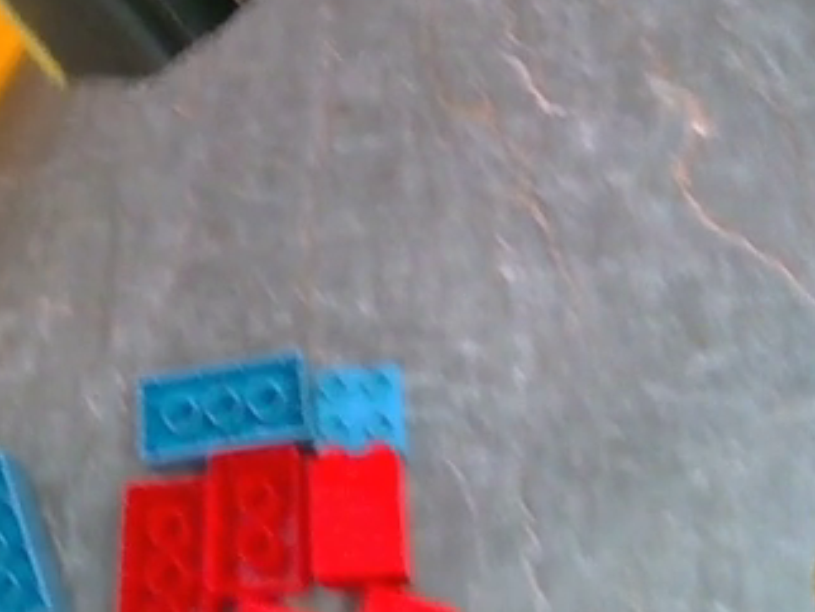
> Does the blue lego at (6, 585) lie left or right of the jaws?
left
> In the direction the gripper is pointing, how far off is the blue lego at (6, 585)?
0.178 m
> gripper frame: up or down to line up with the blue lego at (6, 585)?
down
